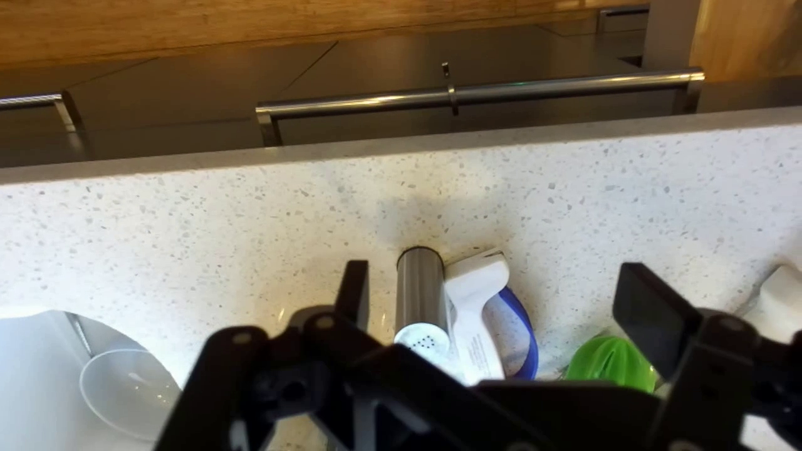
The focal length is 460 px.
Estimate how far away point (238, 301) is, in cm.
34.9
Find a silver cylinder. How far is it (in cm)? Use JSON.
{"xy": [421, 292], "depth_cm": 28.4}
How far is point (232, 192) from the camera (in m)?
0.304
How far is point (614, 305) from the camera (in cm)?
16.1
